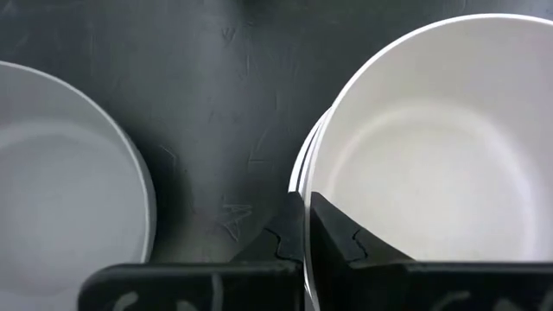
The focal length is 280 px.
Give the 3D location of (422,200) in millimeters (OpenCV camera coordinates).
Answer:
(78, 23, 152)

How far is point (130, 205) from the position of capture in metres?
0.184

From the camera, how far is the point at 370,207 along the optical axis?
146 millimetres

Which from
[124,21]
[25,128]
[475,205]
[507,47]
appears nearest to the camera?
[507,47]

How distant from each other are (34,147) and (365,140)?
20.3cm

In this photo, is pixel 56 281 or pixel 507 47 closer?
pixel 507 47

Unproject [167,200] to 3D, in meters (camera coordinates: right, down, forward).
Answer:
(-0.075, 0.029, 0.188)

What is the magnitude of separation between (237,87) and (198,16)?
5.9 cm

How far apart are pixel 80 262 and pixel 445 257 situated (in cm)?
21.8

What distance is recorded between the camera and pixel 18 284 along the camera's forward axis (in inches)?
6.68

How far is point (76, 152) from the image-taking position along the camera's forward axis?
0.584ft

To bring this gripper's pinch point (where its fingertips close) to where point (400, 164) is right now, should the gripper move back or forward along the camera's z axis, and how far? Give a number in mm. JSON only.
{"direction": "forward", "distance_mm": 41}

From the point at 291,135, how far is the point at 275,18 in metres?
0.088

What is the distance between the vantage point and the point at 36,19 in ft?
0.608

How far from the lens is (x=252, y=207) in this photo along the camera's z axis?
0.640ft

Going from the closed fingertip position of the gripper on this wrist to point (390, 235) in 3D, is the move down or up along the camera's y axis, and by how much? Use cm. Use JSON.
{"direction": "down", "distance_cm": 2.2}

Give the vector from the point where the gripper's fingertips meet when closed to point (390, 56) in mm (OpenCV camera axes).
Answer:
(35, -60, 4)

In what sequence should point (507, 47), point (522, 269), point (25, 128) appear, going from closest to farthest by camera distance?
point (522, 269), point (507, 47), point (25, 128)

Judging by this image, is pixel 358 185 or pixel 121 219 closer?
pixel 358 185

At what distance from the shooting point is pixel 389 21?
8.59 inches

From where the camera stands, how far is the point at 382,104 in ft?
0.456

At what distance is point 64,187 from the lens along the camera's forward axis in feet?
0.586

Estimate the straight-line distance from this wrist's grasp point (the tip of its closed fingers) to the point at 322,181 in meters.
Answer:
0.029

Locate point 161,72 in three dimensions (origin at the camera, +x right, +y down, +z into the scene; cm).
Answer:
(-8.2, -6.0, 19.4)

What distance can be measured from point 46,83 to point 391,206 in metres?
0.197

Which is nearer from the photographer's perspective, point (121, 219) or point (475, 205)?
point (475, 205)

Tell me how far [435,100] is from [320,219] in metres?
0.106
